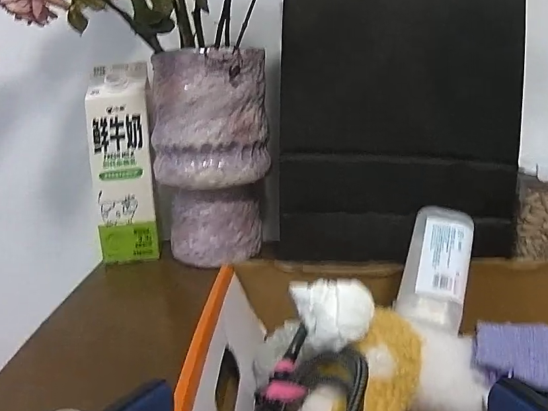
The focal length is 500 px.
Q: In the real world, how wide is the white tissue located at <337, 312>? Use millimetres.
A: 39 millimetres
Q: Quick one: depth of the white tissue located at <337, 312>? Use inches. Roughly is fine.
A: 10 inches
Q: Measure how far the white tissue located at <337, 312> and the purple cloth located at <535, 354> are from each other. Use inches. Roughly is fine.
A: 5 inches
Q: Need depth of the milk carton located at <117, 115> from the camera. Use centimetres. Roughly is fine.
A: 50 centimetres
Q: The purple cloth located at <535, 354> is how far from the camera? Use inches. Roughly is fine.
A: 12 inches
